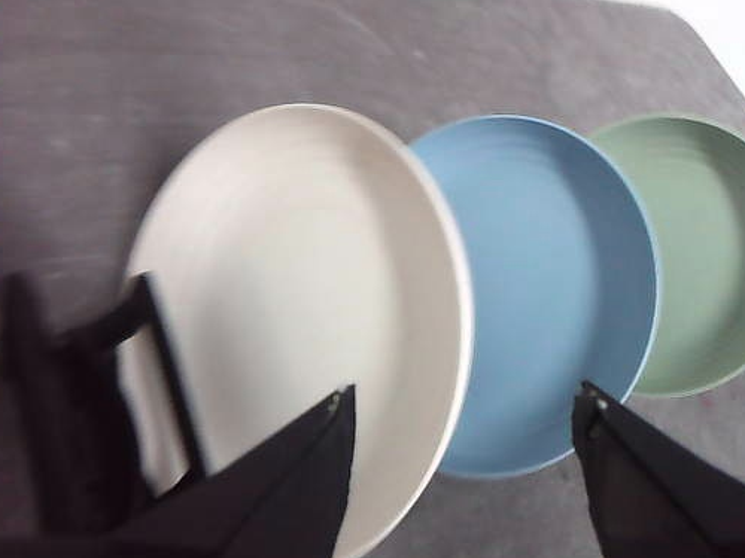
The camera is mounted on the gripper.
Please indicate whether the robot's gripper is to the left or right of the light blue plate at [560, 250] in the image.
left
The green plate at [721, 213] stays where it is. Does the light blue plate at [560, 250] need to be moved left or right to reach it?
right
